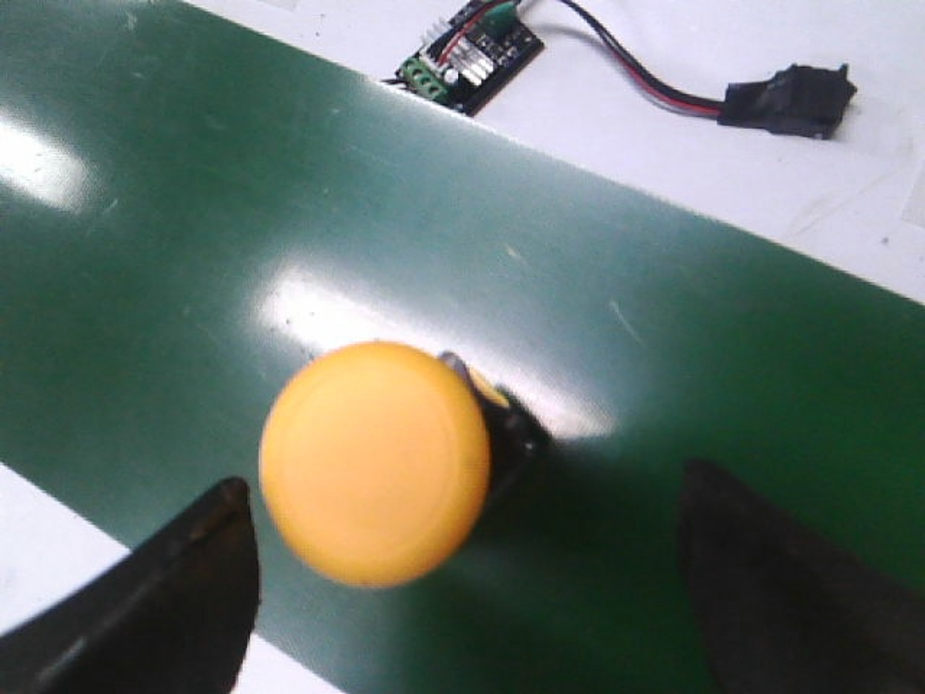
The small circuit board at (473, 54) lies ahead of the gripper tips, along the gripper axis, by 20 centimeters.
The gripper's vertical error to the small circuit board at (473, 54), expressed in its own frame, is 7 centimeters up.
